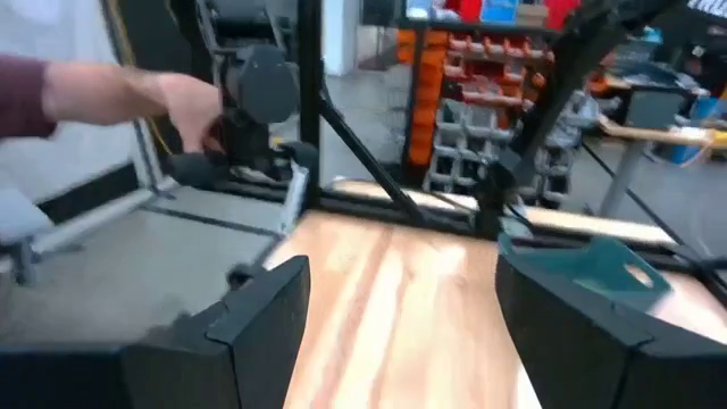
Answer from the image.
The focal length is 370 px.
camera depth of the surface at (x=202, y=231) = 2.24 m.
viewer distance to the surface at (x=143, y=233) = 2.18 m.
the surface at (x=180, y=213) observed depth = 2.43 m.
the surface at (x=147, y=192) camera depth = 2.64 m.
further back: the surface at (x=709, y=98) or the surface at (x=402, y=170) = The surface at (x=709, y=98).
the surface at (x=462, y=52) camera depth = 2.11 m.
